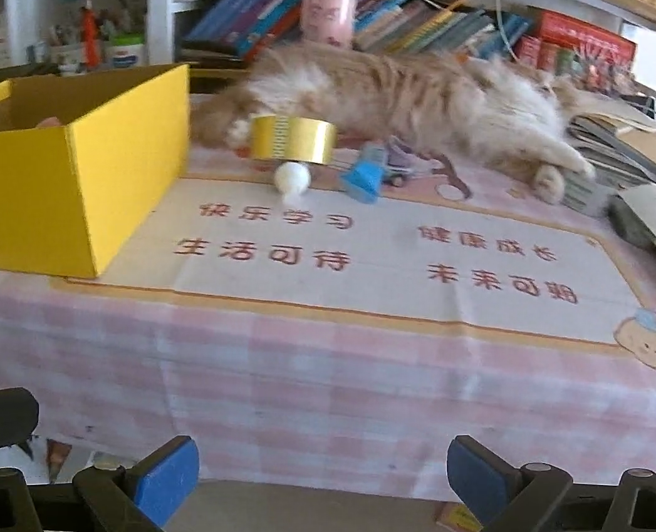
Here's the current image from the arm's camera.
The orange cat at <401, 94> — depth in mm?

About 573 millimetres.

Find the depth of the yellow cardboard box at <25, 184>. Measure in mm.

About 263 millimetres.

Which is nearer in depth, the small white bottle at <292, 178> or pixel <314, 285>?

Pixel <314, 285>.

